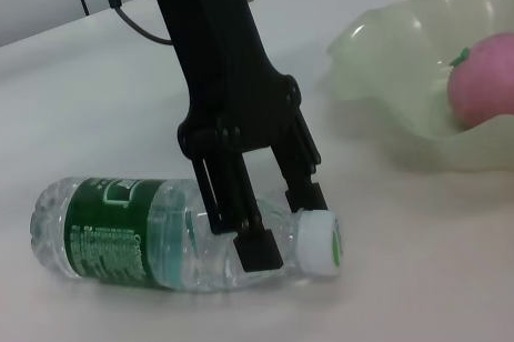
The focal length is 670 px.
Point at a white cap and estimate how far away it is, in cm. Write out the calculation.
Position in the image: (323, 240)
Opposite edges: (317, 210), (319, 276)
Apparent span = √((319 − 317)² + (276 − 210)²) = 66 px
True span ≈ 3.5 cm
Distance from the camera = focal length × true span / apparent span = 670 × 3.5 / 66 = 35.5 cm
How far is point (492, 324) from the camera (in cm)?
31.9
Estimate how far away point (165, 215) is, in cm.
35.6
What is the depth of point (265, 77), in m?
0.313
